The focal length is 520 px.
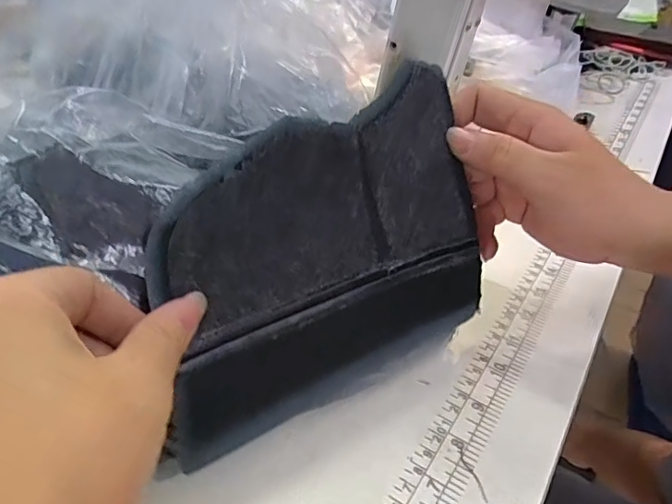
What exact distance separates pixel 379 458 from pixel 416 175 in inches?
5.30

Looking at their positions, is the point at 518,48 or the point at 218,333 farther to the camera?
the point at 518,48

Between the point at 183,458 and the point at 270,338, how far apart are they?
0.180 feet

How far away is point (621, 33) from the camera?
73.0 centimetres

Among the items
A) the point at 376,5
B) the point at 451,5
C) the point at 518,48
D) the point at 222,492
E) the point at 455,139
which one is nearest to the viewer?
the point at 222,492

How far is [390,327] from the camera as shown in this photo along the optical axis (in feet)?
0.817

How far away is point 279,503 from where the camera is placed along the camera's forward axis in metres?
0.223

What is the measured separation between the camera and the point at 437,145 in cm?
26.2

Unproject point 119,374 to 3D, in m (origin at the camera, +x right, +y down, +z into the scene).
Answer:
(-0.056, 0.032, 0.136)

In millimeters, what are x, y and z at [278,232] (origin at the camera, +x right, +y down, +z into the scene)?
(-24, -8, 219)

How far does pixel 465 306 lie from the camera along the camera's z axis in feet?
0.893

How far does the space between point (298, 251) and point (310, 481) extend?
10.3cm

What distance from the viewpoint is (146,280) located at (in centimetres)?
19.6

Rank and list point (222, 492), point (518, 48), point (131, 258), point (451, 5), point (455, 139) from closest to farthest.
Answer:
point (131, 258) → point (222, 492) → point (455, 139) → point (451, 5) → point (518, 48)

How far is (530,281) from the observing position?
34.6cm

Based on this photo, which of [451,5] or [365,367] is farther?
[451,5]

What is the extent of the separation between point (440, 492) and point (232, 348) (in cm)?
11.4

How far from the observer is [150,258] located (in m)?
0.198

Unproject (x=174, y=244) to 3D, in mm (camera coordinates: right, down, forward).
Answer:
(-63, -3, 202)

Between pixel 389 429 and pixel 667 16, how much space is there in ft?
2.804

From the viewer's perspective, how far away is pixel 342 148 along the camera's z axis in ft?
0.752

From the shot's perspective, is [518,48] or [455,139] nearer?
[455,139]
